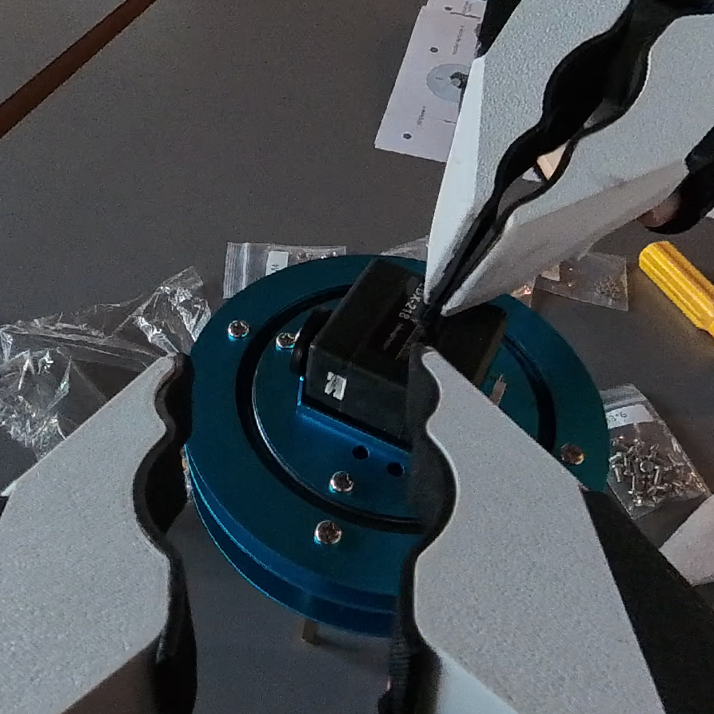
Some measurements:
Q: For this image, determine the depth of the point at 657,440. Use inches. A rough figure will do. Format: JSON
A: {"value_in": 11}
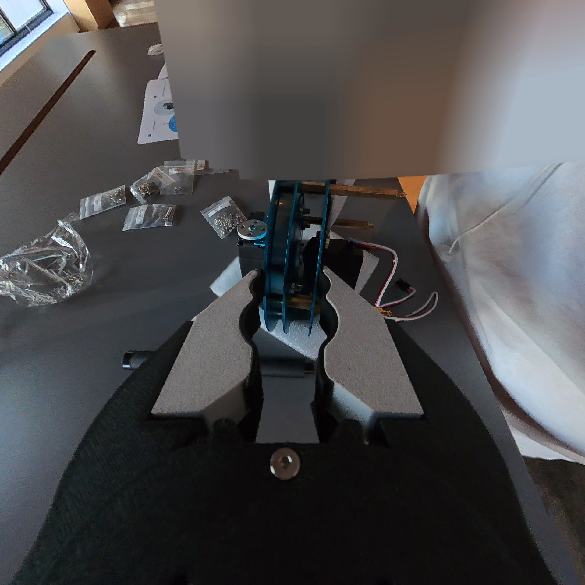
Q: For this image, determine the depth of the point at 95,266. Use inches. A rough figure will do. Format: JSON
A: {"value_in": 11}
